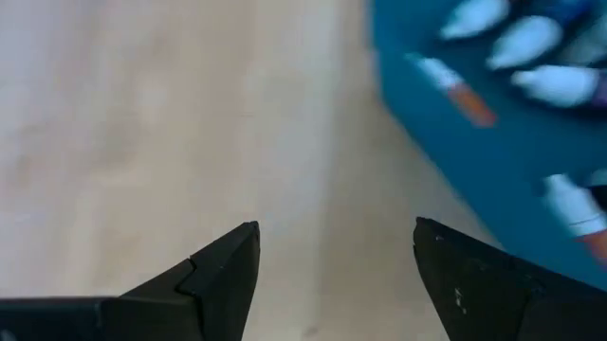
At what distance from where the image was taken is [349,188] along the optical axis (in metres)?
0.151

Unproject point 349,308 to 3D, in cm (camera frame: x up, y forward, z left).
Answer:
(-6.3, 14.3, -2.0)

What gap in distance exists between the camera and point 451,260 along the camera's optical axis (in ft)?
0.263

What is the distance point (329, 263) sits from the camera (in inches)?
5.80

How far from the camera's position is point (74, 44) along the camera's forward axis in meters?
0.188

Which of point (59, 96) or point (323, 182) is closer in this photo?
point (323, 182)

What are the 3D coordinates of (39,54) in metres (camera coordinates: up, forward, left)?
(0.075, 0.190, 0.167)

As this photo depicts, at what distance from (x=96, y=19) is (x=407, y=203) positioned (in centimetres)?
21.4

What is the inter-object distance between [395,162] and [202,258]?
10.6 centimetres

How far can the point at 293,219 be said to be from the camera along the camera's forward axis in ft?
0.502

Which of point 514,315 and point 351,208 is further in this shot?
point 351,208

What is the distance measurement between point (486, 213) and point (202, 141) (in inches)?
5.64

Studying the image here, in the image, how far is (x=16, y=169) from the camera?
0.589 feet

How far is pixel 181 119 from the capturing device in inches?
6.68

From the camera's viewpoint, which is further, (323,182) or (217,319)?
(323,182)

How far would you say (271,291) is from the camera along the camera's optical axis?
149 mm

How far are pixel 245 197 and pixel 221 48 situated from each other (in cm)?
8.6

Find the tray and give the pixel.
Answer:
[474,162]
